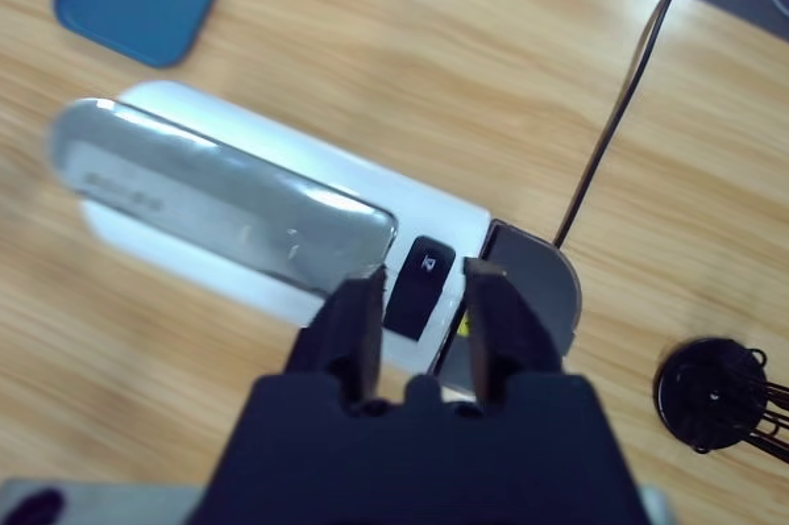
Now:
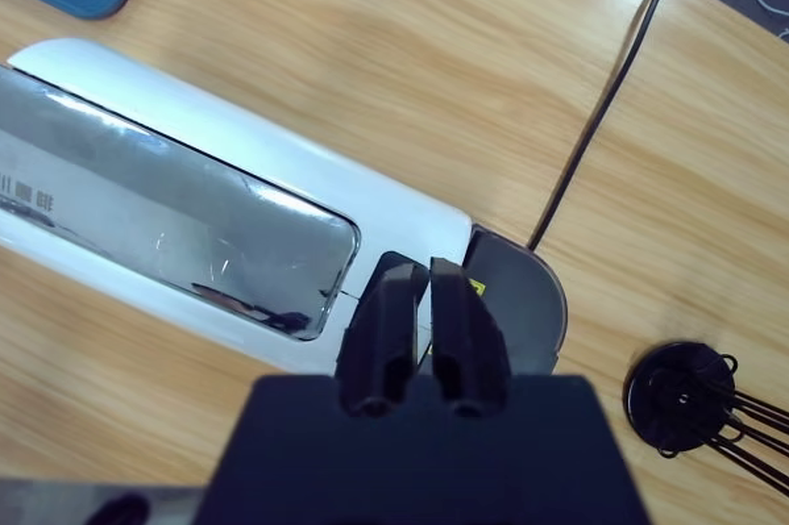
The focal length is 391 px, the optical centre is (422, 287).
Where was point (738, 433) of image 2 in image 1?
[774, 426]
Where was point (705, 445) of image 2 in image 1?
[742, 441]
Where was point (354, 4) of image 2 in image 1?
[386, 43]
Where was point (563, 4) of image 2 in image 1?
[574, 29]
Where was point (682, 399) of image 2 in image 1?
[714, 395]
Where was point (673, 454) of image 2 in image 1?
[707, 451]
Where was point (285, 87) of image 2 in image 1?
[327, 118]
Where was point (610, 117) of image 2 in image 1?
[623, 127]
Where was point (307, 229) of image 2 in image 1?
[355, 222]
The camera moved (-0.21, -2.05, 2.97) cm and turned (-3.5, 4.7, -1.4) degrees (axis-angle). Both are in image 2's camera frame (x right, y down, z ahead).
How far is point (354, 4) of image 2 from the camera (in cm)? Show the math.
Same point in image 1: (386, 43)
Lens distortion: small
With the camera's turn undone = (386, 43) rotated by (3.5, -4.7, 1.4) degrees = (358, 4)
Disparity in x = 358 - 354 = 4 px, too small to triangulate
Depth ≈ 34.3 cm
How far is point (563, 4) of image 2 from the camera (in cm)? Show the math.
Same point in image 1: (574, 29)
Lens distortion: small
With the camera's turn undone = (574, 29) rotated by (3.5, -4.7, 1.4) degrees = (550, 5)
Disparity in x = 550 - 563 = -13 px
Pixels from centre = 550 - 422 = 128 px
Depth = (focal length × move right - pixels from centre × move ahead) / disparity = (391 × (-0.21) - 128 × 2.97) / (-13) = (-82.11 - 380.16) / (-13) = -462.27 / (-13) = 35.6 cm
